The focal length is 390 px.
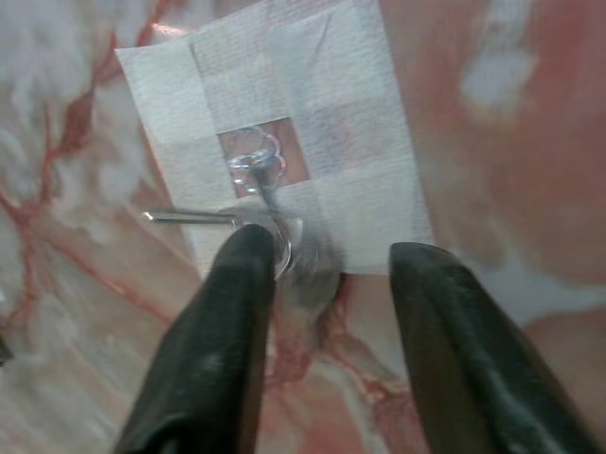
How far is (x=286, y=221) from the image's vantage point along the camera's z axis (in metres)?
0.14

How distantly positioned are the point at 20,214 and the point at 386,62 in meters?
0.23

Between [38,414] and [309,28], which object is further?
[38,414]

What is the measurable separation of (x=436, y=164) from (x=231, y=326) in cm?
7.9

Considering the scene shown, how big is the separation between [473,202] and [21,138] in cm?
21.4

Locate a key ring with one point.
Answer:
(287, 252)

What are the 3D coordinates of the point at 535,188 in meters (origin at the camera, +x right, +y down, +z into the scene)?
(0.064, -0.011, 0.105)

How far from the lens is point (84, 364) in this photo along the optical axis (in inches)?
10.40

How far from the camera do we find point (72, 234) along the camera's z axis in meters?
0.21

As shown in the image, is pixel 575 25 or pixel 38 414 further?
pixel 38 414

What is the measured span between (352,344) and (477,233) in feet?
0.22

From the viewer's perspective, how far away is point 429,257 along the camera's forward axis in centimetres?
9.0

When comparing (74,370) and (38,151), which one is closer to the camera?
(38,151)

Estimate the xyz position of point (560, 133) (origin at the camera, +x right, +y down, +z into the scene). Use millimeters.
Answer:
(66, -24, 98)

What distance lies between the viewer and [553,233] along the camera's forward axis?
0.11 meters

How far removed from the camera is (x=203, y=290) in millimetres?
73

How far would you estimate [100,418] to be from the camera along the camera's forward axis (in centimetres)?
28.8

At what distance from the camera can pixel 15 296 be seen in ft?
0.89
